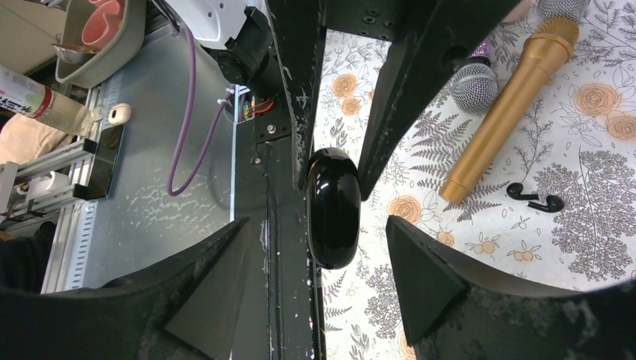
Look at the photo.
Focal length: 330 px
is the robot hand on the right or left of the gold microphone in this shot?

Left

left or right: which way should the floral cloth seen at x=568, y=151 move to be centred horizontally in the shot?

Left

in the picture, is the gold microphone down or up relative to the floral cloth seen at x=568, y=151?

Up

